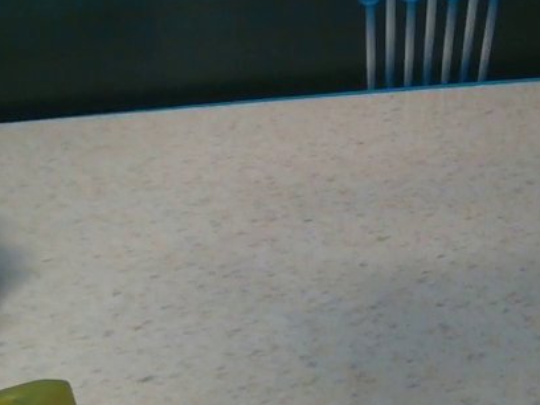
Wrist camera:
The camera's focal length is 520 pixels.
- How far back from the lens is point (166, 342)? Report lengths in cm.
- 34 centimetres
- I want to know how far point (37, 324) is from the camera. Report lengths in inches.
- 14 inches
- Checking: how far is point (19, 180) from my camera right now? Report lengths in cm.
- 48 centimetres
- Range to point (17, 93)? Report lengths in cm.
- 55 centimetres
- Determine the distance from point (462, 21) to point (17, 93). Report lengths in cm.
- 44 centimetres
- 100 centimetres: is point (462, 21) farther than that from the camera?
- nope
